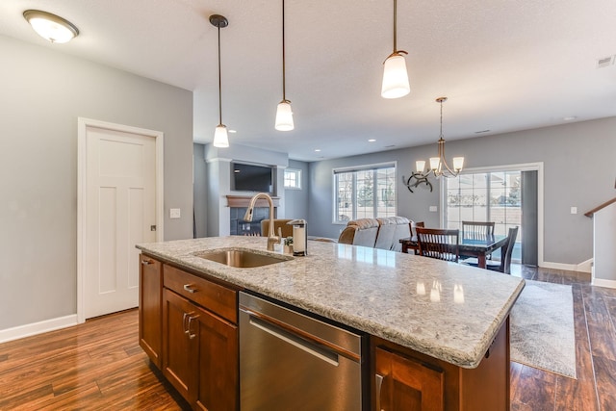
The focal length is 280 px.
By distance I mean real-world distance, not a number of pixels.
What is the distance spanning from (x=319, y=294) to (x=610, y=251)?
5.13 metres

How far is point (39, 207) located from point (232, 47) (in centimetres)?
225

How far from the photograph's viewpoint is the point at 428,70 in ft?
9.73

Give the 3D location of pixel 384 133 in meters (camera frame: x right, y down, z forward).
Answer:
(1.51, -1.42, 5.57)

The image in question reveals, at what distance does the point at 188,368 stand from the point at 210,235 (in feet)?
16.3

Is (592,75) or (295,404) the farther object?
(592,75)

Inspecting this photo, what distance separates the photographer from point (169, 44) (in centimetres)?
251

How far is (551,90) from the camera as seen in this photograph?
3473mm

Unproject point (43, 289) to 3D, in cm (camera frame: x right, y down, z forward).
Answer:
(-241, 76, 258)

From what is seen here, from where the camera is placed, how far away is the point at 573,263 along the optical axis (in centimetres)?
493

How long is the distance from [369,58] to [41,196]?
10.8 ft

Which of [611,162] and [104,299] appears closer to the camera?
[104,299]

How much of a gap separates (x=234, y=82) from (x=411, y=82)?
2.04 metres

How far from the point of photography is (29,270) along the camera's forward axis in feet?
8.23

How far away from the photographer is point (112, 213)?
118 inches

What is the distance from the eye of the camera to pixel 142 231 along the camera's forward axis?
321cm

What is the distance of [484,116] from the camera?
4.52m

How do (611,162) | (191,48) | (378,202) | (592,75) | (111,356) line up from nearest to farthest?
(111,356)
(191,48)
(592,75)
(611,162)
(378,202)

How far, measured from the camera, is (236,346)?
122 cm

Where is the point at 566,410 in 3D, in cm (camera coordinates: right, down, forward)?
(149, 119, 164)

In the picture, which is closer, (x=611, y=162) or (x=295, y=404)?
(x=295, y=404)

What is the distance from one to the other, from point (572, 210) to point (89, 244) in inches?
280

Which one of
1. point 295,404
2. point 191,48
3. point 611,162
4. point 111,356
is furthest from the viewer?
point 611,162
